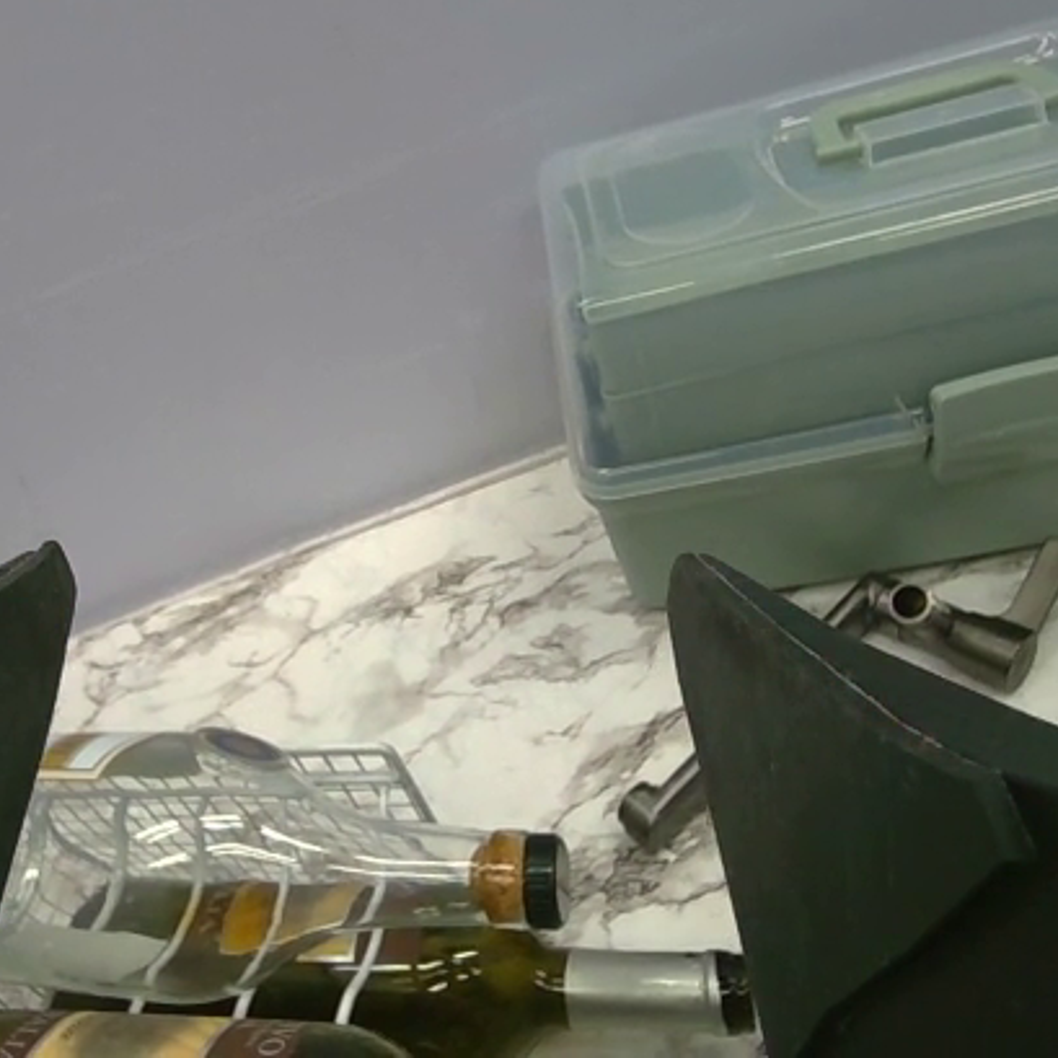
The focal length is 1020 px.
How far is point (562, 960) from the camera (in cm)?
39.1
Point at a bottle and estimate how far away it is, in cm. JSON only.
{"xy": [184, 862], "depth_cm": 34.5}
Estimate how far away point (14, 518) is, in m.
0.681
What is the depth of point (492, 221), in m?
0.635
